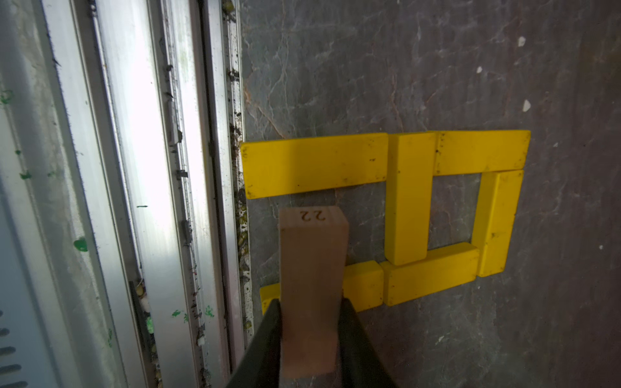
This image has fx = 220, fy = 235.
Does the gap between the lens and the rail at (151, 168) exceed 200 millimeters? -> no
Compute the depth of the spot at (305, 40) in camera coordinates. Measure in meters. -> around 0.126 meters
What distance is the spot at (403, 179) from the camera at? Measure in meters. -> around 0.149 meters
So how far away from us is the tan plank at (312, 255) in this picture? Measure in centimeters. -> around 8.0 centimeters
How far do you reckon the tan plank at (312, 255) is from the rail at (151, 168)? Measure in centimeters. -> around 10.1 centimeters
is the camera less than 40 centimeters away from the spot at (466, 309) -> yes
